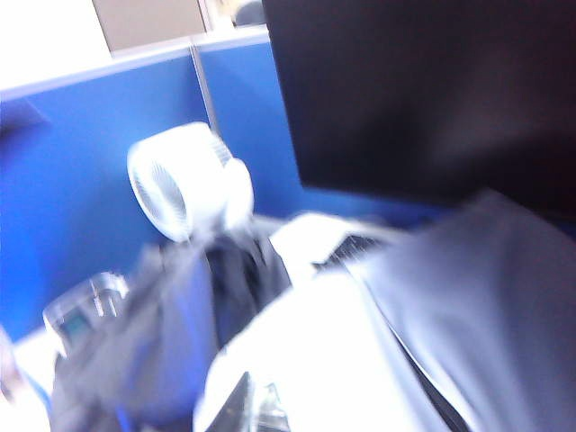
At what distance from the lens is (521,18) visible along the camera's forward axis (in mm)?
426

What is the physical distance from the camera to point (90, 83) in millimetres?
779

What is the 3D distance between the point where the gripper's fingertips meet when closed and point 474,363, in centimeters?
31.8

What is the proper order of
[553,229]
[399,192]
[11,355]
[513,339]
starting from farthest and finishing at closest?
1. [11,355]
2. [399,192]
3. [553,229]
4. [513,339]

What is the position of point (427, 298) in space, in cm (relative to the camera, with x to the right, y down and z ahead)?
(13.2, 8.3, 40.6)

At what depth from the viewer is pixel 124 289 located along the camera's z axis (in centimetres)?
80.0

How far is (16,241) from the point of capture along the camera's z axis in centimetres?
72.7

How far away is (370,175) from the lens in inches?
25.35

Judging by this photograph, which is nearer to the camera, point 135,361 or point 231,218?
point 135,361

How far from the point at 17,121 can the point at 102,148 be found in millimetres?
148

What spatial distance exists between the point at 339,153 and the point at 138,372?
0.427m

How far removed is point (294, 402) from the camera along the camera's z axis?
41.4 centimetres

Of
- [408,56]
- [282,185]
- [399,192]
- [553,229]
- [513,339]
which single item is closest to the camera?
[513,339]

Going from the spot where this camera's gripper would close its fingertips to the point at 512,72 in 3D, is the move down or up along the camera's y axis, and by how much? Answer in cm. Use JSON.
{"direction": "up", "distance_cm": 19.5}

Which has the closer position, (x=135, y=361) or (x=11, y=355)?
(x=135, y=361)

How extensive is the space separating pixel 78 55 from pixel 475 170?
1.694 m

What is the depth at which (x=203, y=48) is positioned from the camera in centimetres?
91.5

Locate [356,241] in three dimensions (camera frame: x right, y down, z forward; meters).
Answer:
(0.121, 0.051, 0.780)

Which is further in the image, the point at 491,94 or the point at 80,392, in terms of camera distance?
the point at 80,392

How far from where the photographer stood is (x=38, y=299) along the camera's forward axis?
2.531 feet

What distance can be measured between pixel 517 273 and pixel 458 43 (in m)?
0.268

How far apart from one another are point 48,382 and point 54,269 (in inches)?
8.19

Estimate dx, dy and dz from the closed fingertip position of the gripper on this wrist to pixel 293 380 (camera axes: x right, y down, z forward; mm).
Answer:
(10, 137, 335)

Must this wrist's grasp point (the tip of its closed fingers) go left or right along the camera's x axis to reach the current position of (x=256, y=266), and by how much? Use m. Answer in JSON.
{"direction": "left", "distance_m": 0.045}

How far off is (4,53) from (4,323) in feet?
3.977

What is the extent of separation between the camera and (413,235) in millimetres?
510

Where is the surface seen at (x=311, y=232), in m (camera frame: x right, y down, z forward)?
(0.040, 0.038, 0.871)
